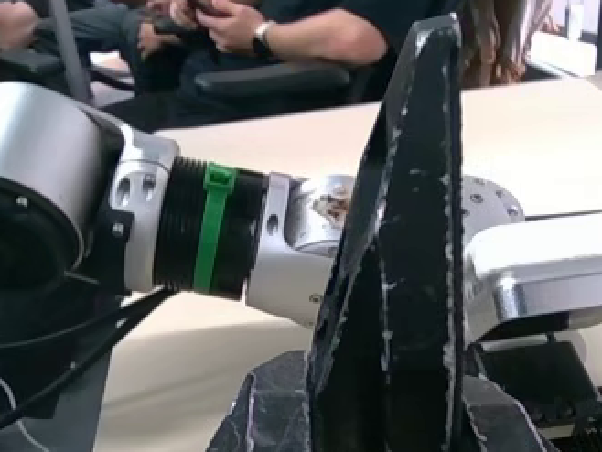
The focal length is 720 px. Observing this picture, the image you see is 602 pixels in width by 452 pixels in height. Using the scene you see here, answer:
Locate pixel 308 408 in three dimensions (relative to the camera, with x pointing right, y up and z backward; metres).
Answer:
(0.001, -0.019, -0.072)

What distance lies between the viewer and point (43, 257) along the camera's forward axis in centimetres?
27.7

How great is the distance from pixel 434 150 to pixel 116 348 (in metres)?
0.325

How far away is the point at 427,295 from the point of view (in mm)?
67

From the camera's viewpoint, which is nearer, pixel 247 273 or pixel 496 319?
pixel 496 319

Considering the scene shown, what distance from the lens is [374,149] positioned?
0.258 ft

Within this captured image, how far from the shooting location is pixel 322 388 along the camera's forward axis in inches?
2.81

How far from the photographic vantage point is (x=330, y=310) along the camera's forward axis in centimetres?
7.7

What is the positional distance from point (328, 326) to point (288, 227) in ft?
0.715

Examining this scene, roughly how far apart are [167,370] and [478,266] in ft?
0.640

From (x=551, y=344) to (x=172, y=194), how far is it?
156 millimetres

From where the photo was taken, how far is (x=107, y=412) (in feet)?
1.065

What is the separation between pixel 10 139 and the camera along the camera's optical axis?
0.881ft

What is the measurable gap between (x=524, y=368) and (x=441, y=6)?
1.070 meters

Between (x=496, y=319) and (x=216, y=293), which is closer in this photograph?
(x=496, y=319)

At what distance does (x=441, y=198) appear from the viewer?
0.225 ft

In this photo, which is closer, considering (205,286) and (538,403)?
(538,403)

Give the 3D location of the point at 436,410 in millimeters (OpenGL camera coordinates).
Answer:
(13, -18, -68)

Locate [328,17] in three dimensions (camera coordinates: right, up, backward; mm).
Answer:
(45, 333, -1185)

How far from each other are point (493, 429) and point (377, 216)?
0.025 m

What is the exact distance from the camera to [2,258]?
27.9 cm
